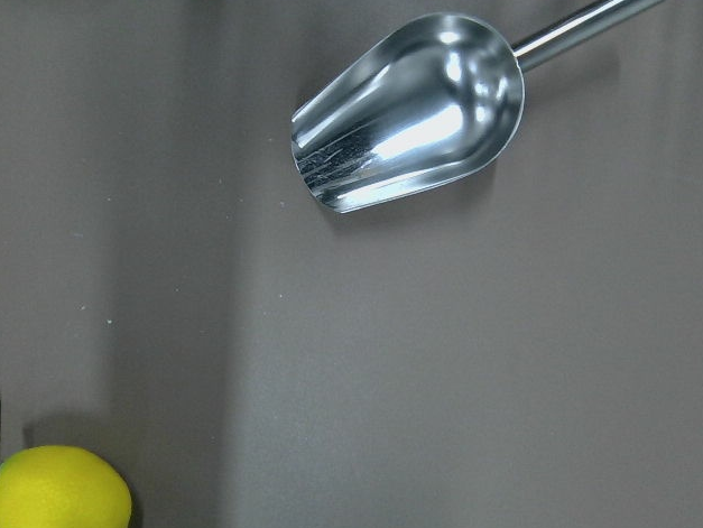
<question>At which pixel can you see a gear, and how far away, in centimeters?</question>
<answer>No gear in this image.</answer>
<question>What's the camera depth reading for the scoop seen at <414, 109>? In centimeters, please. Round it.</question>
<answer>33 cm.</answer>
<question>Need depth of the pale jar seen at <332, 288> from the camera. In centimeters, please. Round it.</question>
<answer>No pale jar in view.</answer>
